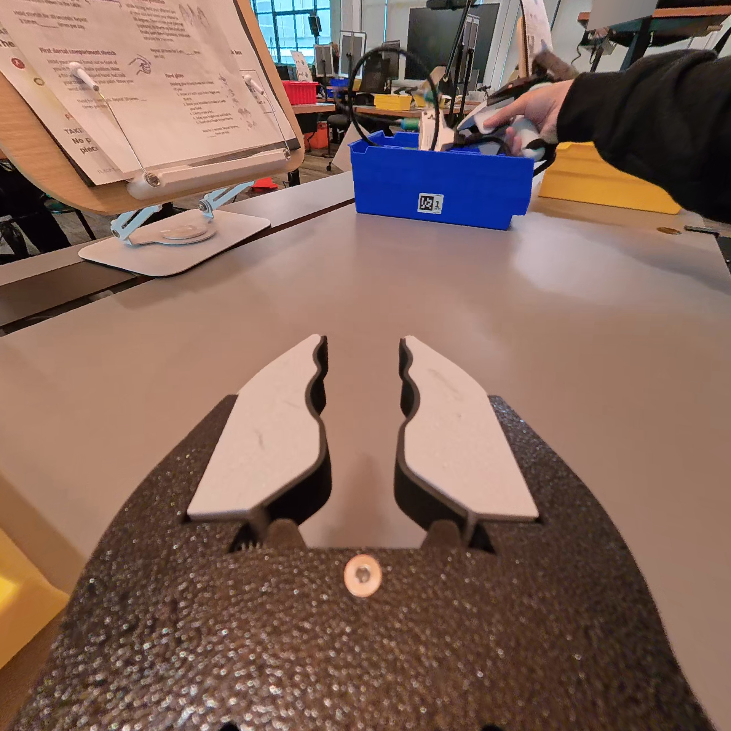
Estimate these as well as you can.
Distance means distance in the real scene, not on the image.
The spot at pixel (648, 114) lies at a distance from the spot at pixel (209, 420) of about fifty-one centimetres.
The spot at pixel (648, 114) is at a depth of thirty-three centimetres.
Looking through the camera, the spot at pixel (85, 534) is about sixteen centimetres away.
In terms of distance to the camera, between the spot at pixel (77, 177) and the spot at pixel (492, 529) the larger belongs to the spot at pixel (77, 177).
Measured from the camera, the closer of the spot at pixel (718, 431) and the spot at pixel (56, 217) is the spot at pixel (718, 431).
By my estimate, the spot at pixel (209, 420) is eight centimetres from the camera.
